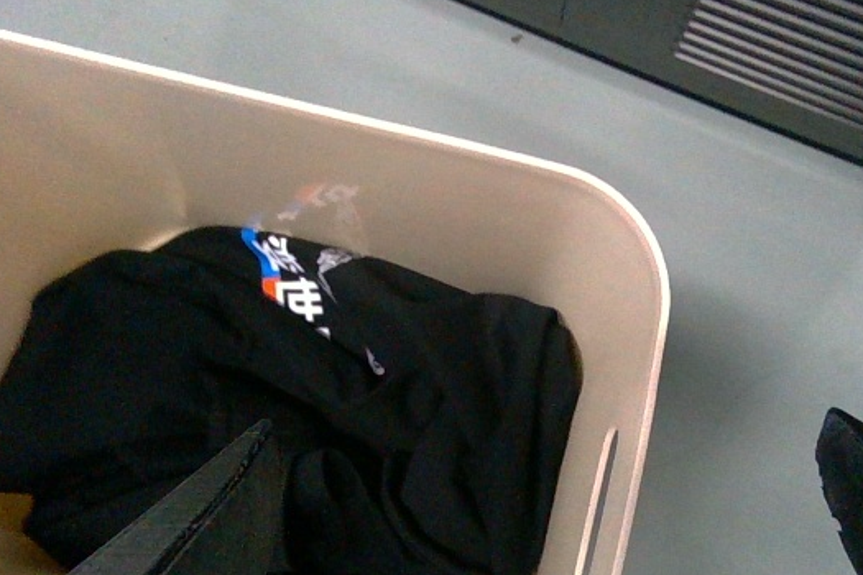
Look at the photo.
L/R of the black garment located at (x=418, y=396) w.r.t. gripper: Left
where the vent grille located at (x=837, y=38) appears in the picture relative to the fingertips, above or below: Above
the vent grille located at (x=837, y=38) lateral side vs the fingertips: Right
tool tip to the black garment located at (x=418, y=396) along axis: 21.2 cm
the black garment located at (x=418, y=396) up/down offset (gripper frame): Down 16.9 cm
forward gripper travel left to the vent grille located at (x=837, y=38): 33.9 cm
